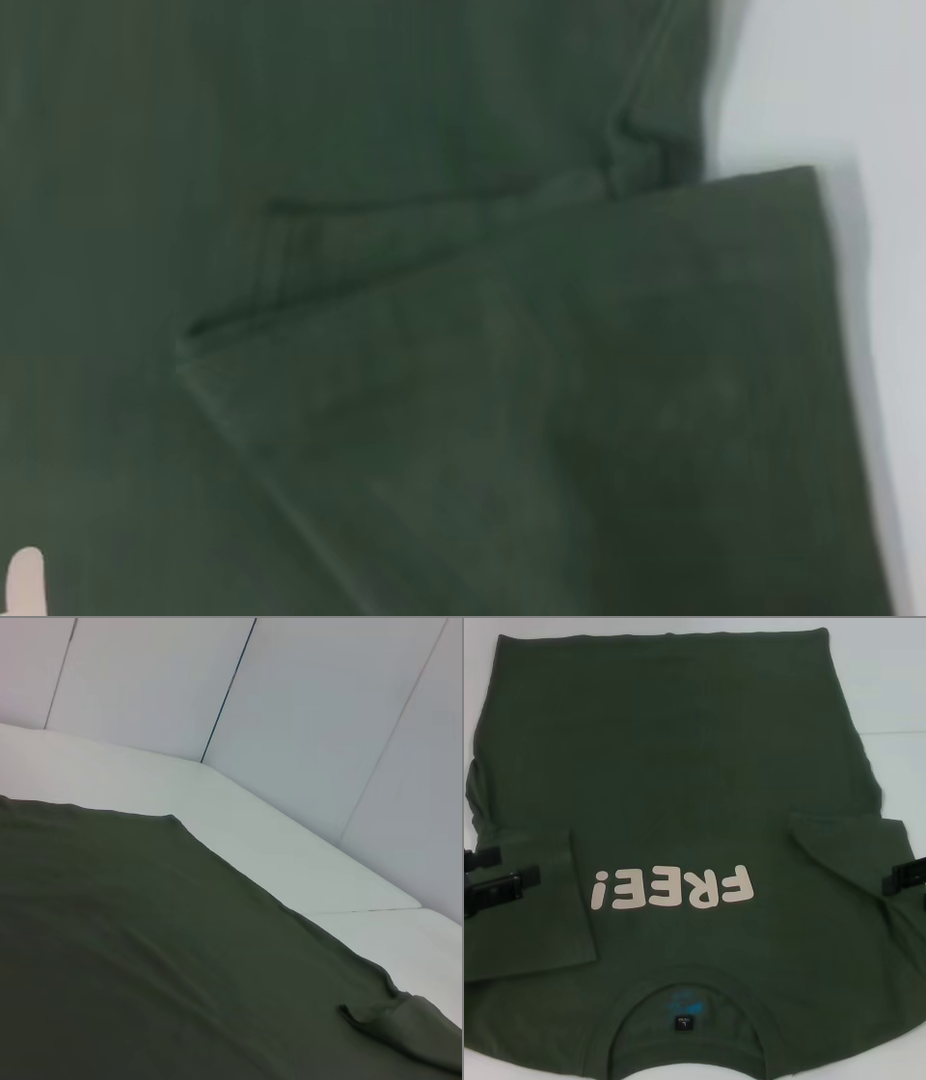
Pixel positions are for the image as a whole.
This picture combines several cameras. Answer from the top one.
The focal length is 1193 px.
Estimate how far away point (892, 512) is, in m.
0.196
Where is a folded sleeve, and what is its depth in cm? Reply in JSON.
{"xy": [563, 442], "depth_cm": 21.7}
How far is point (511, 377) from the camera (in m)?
0.223
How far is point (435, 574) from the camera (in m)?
0.224
